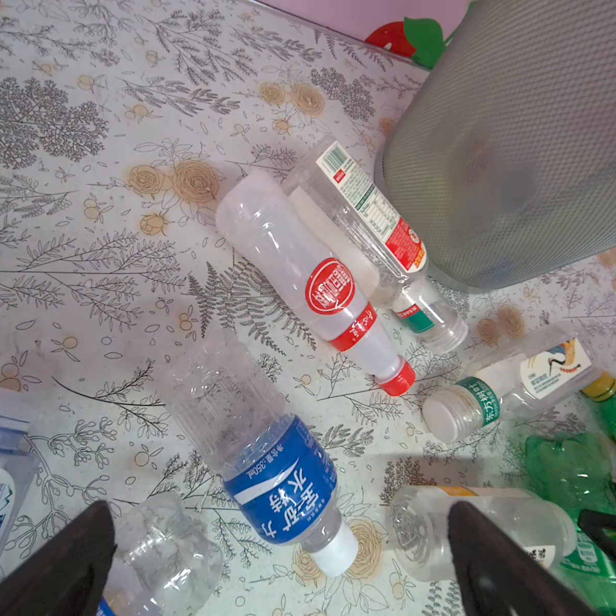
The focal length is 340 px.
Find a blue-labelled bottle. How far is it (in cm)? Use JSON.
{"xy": [217, 383], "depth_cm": 26.5}
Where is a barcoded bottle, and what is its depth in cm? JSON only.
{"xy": [326, 187], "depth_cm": 26.6}
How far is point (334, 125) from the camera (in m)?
0.385
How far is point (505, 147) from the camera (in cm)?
25.3
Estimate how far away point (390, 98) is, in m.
0.431
